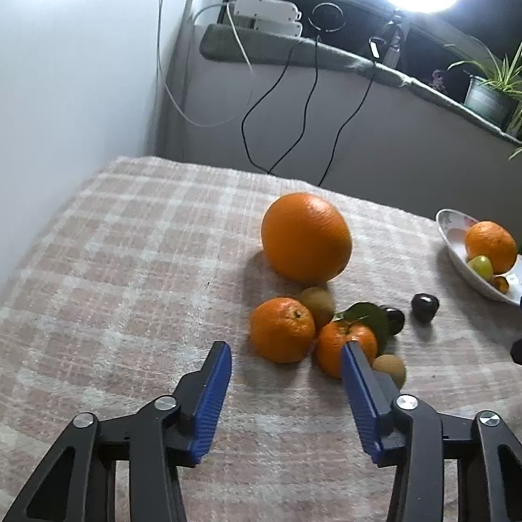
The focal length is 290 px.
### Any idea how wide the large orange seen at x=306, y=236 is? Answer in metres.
0.069

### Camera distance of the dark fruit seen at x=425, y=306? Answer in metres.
0.218

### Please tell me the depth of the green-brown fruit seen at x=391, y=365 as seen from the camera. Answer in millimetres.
160

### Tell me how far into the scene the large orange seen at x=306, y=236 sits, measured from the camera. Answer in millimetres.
192

